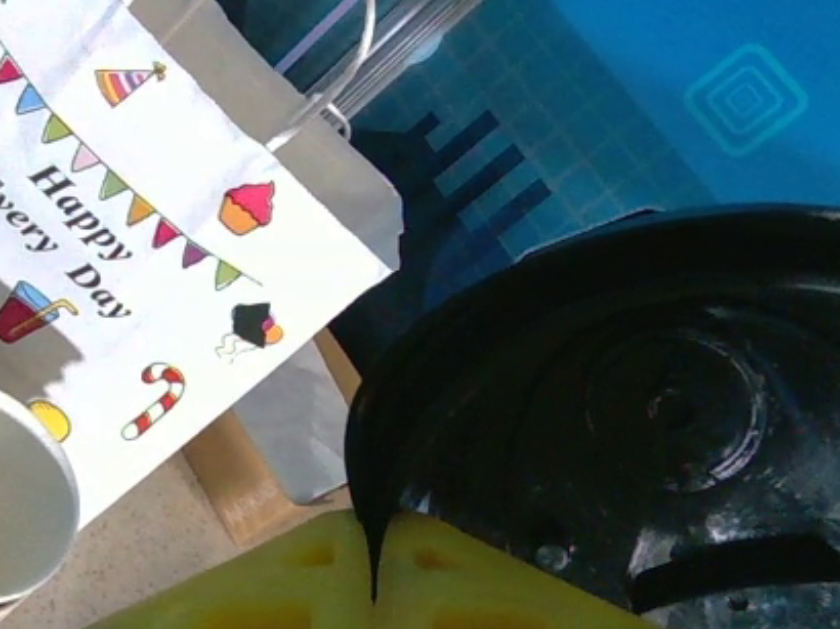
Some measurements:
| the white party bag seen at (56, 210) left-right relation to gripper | Left |
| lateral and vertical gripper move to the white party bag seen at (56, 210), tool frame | Left by 0.134 m and down by 0.056 m |
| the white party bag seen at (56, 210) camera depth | 0.332 m |
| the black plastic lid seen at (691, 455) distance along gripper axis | 0.019 m |
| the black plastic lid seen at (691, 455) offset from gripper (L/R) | Right by 0.044 m |
